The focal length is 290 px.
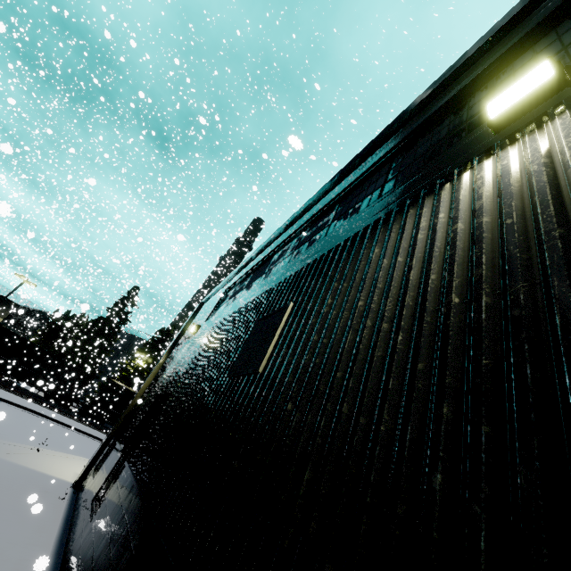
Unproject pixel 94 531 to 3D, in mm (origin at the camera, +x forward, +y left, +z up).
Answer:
(4711, 3158, -4056)

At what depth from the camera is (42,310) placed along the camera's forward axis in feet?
147

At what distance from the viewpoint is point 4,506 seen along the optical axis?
20.0 ft

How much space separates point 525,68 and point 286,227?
5.25m

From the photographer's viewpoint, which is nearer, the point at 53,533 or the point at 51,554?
the point at 51,554

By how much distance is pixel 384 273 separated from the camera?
2406mm

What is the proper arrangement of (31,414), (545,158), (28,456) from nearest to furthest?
(545,158)
(28,456)
(31,414)

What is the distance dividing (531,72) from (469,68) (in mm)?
2278

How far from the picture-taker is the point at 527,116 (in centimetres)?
215

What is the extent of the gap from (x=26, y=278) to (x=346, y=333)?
41.5 meters

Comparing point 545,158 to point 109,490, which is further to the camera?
point 109,490

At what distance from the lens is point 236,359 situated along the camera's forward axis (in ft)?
13.4

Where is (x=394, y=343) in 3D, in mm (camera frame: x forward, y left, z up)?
(1806, -691, -370)

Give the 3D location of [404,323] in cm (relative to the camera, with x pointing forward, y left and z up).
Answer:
(185, -77, -25)

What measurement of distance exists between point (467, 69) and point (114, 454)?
11.0 metres

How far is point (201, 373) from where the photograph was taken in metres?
5.48

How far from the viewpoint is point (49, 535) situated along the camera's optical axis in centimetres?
586

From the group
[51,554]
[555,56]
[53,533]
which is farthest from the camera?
[53,533]

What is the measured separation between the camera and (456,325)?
60.0 inches

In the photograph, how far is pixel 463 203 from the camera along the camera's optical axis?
212 centimetres

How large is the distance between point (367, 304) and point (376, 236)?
38.2 inches

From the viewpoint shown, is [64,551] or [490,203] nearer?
[490,203]

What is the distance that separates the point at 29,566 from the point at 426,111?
31.4 ft
